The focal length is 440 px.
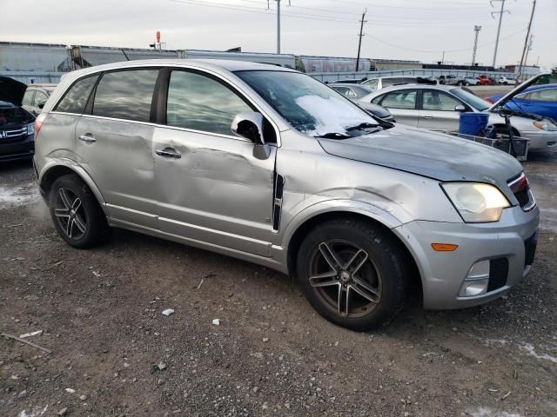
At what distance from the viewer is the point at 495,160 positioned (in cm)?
317

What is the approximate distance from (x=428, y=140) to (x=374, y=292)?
1.34m

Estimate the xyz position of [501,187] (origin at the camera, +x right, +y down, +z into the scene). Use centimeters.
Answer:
(142, -14, 281)

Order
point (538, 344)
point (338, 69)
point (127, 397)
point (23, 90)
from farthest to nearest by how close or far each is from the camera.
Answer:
point (338, 69) → point (23, 90) → point (538, 344) → point (127, 397)

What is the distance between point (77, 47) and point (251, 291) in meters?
23.5

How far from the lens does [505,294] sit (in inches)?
114

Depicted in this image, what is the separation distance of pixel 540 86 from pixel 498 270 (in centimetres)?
1046

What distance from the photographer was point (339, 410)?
2.35 meters

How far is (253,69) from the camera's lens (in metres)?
3.63

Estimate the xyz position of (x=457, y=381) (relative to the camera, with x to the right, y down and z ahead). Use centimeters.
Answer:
(103, 100, 257)

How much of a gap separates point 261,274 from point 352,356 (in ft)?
4.35

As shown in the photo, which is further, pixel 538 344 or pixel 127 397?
pixel 538 344

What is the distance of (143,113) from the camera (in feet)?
12.3

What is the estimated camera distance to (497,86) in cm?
5225

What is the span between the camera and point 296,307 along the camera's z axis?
134 inches

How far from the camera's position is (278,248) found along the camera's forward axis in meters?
3.18

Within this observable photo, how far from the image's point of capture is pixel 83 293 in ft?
11.9

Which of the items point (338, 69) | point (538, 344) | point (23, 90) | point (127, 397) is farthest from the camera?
point (338, 69)

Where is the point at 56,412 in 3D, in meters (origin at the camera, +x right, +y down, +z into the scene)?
(-1.17, 1.08, 2.34)

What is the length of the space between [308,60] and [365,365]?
3535 cm

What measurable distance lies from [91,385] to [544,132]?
9.10 metres

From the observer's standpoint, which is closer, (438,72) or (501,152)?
(501,152)
